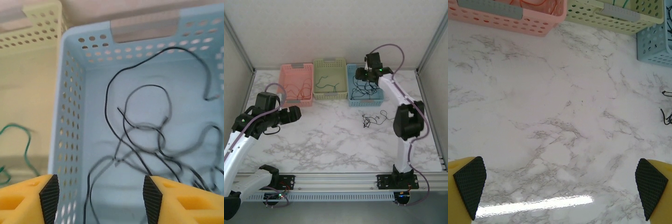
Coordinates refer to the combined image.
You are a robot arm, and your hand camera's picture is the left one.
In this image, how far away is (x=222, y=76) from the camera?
0.240 m

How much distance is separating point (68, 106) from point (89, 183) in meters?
0.112

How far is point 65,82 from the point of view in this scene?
0.233 metres

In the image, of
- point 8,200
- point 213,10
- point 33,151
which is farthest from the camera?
point 33,151

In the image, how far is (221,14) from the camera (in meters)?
0.209

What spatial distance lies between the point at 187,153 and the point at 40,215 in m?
0.217

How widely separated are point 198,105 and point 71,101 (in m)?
0.172

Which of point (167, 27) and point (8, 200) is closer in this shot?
point (8, 200)

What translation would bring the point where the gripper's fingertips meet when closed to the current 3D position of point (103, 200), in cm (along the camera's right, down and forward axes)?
(-0.7, 8.3, 15.3)

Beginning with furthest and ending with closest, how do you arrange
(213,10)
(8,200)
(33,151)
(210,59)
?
(33,151)
(210,59)
(213,10)
(8,200)

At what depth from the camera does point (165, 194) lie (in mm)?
71

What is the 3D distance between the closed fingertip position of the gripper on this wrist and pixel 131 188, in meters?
0.168

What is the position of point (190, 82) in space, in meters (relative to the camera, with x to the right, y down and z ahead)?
(0.110, -0.041, 0.268)

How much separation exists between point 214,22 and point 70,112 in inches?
7.97

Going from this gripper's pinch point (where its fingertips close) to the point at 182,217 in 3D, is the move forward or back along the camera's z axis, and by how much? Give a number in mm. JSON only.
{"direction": "back", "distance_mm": 35}

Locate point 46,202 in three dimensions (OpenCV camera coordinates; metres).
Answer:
(-0.027, 0.038, 0.075)

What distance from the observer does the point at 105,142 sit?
10.49 inches

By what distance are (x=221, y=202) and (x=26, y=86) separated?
0.330m

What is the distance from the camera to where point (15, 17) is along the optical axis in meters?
0.287

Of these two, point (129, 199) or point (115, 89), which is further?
point (115, 89)

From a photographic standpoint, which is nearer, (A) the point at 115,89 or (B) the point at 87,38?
(B) the point at 87,38

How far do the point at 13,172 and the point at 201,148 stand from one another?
28.0cm

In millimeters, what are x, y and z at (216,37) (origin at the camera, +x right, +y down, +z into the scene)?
(128, -91, 233)

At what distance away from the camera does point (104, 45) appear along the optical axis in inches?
9.91

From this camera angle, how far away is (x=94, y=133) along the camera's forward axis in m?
0.273

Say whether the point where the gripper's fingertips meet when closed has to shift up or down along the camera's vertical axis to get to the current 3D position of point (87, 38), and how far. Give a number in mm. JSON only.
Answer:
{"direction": "up", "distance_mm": 132}

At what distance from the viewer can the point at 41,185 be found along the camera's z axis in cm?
7.5
